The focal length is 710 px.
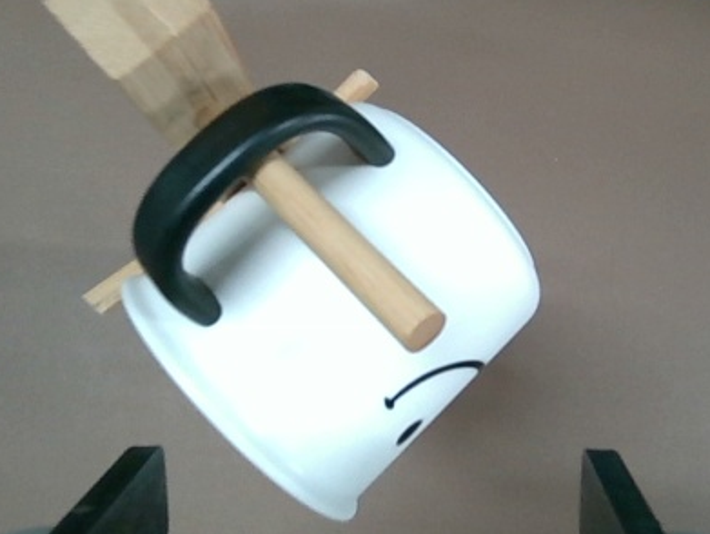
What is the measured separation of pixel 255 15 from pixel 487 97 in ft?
0.603

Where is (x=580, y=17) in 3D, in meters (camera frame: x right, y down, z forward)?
(0.167, -0.185, 0.500)

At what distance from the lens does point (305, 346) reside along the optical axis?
174mm

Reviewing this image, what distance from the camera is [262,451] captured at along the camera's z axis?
171 mm

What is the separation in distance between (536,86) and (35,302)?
1.234 feet

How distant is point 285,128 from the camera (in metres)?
0.147

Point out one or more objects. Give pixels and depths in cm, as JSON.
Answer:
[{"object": "rack peg", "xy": [351, 253], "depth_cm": 13.8}]

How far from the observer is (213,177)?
0.146 metres

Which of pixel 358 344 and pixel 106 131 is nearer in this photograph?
pixel 358 344

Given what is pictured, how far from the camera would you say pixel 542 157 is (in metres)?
0.481

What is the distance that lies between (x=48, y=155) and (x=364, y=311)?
41.4cm

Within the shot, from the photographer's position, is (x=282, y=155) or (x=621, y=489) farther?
(x=282, y=155)

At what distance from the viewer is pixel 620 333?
0.452 meters

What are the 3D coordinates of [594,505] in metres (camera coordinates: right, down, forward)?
(0.047, 0.047, 0.138)

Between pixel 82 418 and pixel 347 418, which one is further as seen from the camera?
pixel 82 418

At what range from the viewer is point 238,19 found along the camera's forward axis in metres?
0.521

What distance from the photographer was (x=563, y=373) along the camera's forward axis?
45.0cm

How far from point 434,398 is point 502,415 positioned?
0.275m
